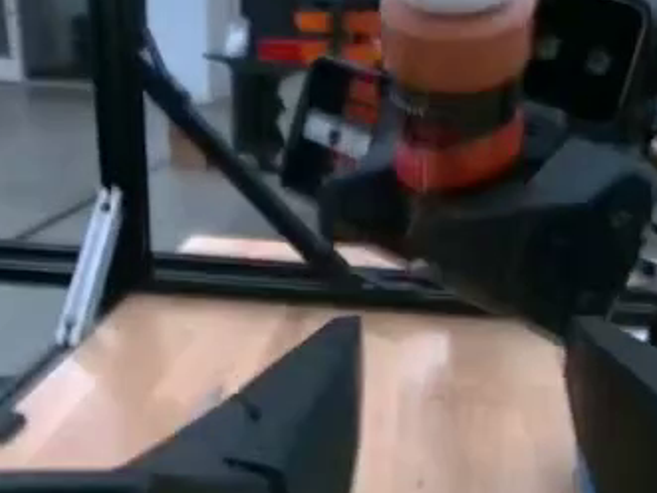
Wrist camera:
measured depth of the spot at [50, 394] - 506 mm
distance camera to the bottle at [457, 58] - 159 mm
which farther the spot at [8, 404] or the spot at [189, 54] - the spot at [189, 54]
the spot at [318, 404] camera range - 75 mm
viewer distance to the spot at [149, 46] - 612 mm
